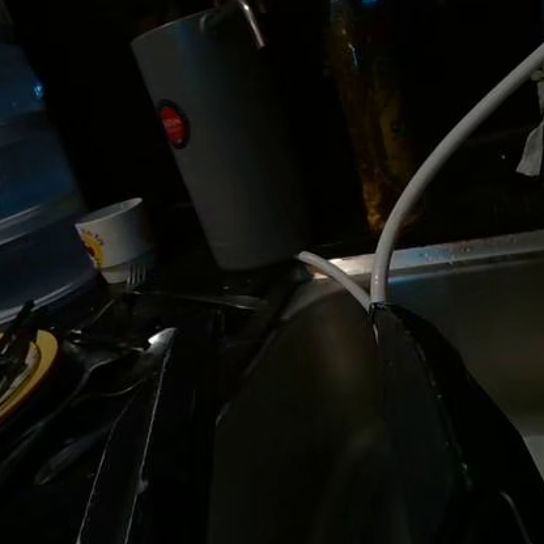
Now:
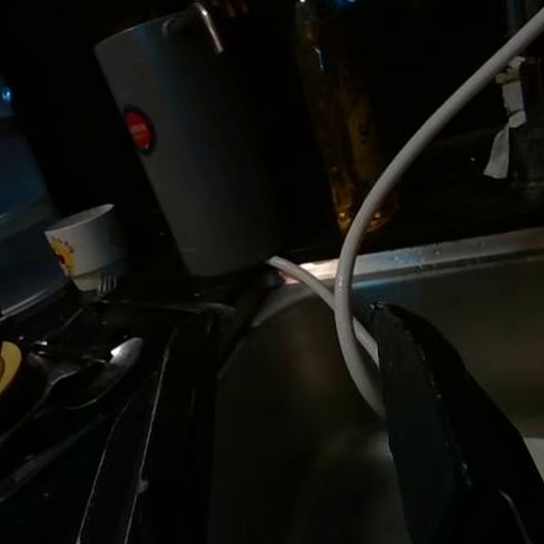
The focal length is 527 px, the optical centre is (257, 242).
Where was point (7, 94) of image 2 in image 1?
[39, 89]
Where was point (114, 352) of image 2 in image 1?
[151, 341]
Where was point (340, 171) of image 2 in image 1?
[372, 168]
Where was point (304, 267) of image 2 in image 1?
[333, 262]
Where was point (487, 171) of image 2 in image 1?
[519, 169]
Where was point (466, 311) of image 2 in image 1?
[496, 308]
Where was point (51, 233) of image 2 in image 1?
[82, 225]
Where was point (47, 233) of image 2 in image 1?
[78, 225]
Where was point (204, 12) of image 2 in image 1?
[246, 6]
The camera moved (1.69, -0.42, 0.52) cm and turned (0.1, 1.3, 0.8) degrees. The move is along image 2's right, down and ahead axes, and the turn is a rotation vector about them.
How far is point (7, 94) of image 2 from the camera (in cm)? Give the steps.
In image 1: (39, 89)
Lens distortion: small
Corrected for the turn = (39, 89) rotated by (-0.1, -1.3, -0.8) degrees = (23, 92)
Disparity in x = 23 - 7 = 16 px
Pixels from centre = 23 - 257 = -234 px
Depth = (focal length * move right - pixels from centre * move ahead) / disparity = (527 * 1.69 - (-234) * 0.52) / 16 = (890.63 - (-121.68)) / 16 = 1012.31 / 16 = 63.3 cm
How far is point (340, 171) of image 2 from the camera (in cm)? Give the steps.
In image 1: (372, 168)
Lens distortion: small
Corrected for the turn = (372, 168) rotated by (-0.1, -1.3, -0.8) degrees = (358, 168)
Disparity in x = 358 - 340 = 18 px
Pixels from centre = 358 - 257 = 101 px
Depth = (focal length * move right - pixels from centre * move ahead) / disparity = (527 * 1.69 - 101 * 0.52) / 18 = (890.63 - 52.52) / 18 = 838.11 / 18 = 46.6 cm
